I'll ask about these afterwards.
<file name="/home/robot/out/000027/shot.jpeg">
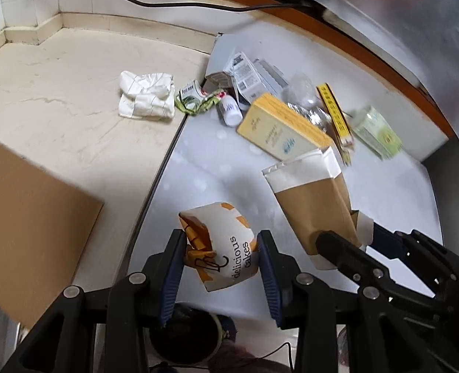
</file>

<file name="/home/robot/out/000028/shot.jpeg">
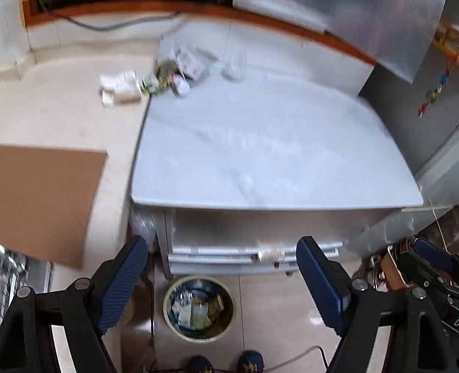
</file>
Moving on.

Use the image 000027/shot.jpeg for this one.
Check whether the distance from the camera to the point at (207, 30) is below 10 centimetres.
no
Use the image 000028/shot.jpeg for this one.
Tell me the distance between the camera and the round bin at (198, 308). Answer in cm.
78.2 centimetres
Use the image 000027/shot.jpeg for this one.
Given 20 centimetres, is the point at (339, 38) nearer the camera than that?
no
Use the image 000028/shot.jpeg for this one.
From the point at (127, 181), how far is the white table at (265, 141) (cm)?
23.6 centimetres
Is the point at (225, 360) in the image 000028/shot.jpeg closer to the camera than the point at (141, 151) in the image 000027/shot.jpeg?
no
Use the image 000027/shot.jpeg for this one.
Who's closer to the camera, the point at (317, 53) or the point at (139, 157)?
the point at (139, 157)
